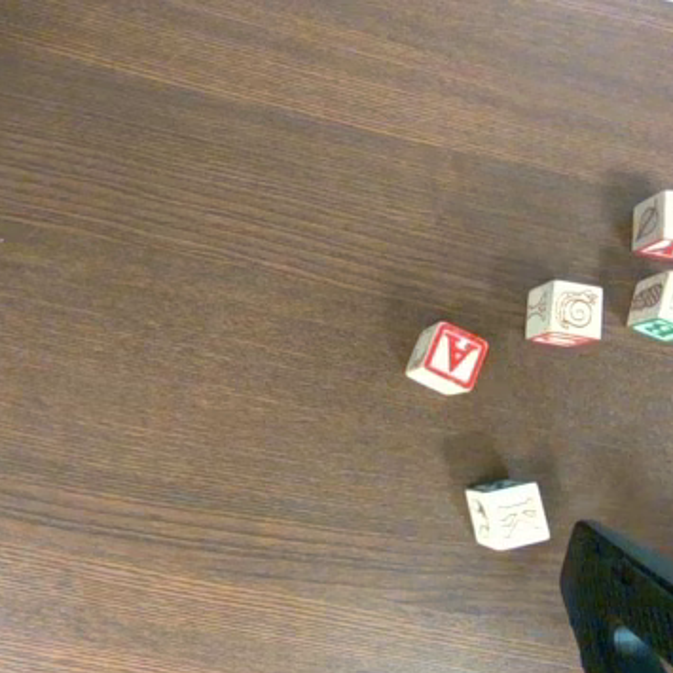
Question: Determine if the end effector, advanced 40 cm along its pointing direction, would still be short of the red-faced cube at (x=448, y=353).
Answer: no

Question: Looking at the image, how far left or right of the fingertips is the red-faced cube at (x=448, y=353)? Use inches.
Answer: right 3.9 in

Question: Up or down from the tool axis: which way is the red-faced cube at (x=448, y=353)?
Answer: down

